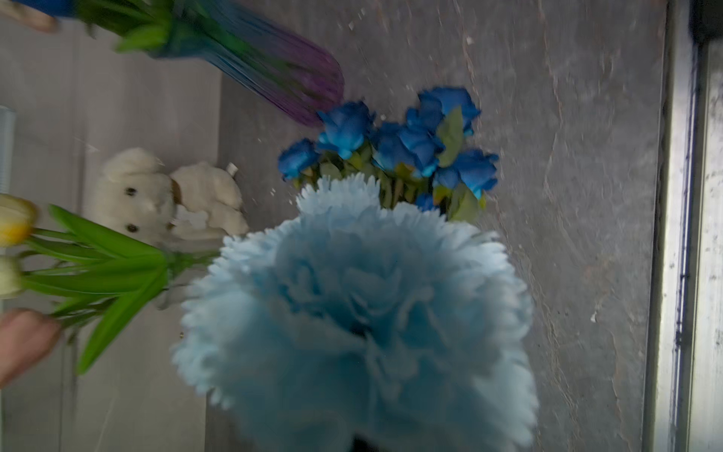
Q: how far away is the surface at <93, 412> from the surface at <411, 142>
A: about 72.6 cm
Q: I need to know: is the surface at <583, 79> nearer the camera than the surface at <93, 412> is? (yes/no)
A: yes
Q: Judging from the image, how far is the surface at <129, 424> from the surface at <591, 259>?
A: about 82.5 cm
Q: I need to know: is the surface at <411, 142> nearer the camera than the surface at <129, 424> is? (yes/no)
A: yes
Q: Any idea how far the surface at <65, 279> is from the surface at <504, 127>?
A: about 41.8 cm
